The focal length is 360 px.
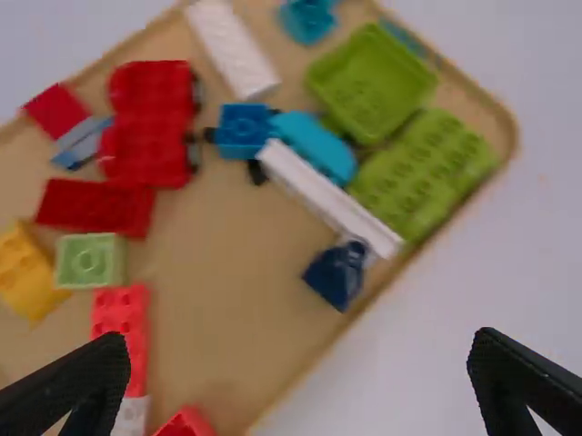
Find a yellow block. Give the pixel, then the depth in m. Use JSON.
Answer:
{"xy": [25, 272], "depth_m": 0.214}

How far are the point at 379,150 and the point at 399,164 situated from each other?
18 millimetres

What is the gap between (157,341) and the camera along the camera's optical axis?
0.223 meters

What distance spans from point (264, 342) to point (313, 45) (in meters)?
0.227

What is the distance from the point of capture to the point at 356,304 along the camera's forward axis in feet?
0.752

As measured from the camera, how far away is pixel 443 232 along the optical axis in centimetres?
23.8

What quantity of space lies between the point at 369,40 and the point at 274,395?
0.769 feet

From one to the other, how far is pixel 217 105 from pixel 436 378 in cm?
24.1

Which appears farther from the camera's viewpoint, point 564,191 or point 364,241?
point 564,191

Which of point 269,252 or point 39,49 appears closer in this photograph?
point 269,252

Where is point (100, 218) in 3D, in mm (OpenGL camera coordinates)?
(-123, 2, -218)

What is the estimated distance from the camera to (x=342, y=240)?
215mm

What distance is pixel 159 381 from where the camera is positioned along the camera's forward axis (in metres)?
0.217

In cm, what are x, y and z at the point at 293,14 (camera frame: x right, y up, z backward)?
(-0.4, 15.8, -26.9)

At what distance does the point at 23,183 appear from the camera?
249 mm

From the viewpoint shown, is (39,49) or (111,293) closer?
(111,293)

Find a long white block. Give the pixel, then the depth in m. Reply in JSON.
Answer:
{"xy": [324, 192], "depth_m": 0.210}

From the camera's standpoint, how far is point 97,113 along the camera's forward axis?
10.38 inches

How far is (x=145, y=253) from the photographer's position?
237 millimetres
